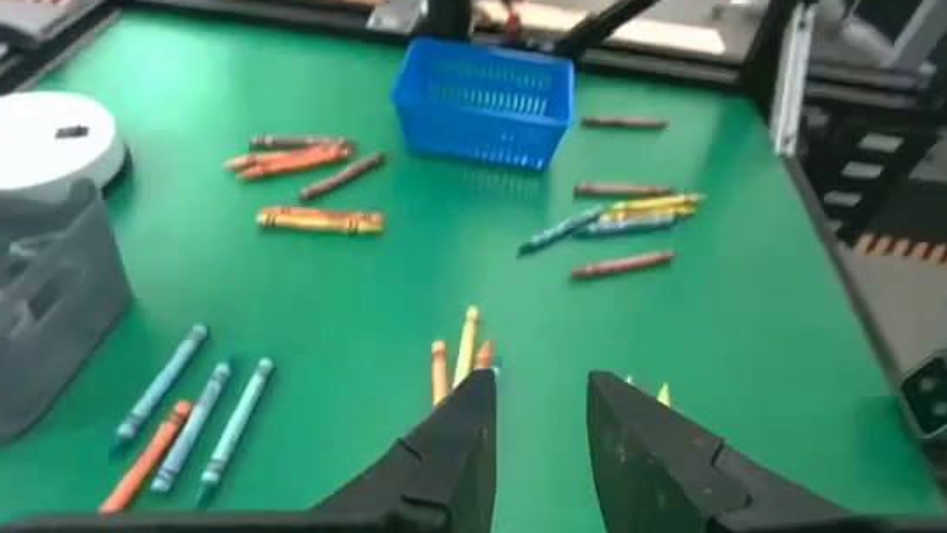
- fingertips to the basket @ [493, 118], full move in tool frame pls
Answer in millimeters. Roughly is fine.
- 11 millimetres left, 34 millimetres up and 391 millimetres forward
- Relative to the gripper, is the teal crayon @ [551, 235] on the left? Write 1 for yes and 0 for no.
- 0
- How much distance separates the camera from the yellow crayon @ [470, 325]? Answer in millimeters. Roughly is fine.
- 375 millimetres
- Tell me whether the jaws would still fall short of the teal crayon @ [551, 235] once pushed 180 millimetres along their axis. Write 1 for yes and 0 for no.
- 1
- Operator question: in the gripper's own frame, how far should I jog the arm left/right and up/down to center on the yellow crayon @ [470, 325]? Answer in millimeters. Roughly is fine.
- 25 millimetres left and 90 millimetres down
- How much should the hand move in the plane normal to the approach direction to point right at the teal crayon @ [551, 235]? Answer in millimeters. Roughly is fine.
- 35 millimetres right and 52 millimetres down
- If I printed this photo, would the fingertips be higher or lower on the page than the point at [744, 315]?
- lower
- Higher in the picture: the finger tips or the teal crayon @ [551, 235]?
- the teal crayon @ [551, 235]
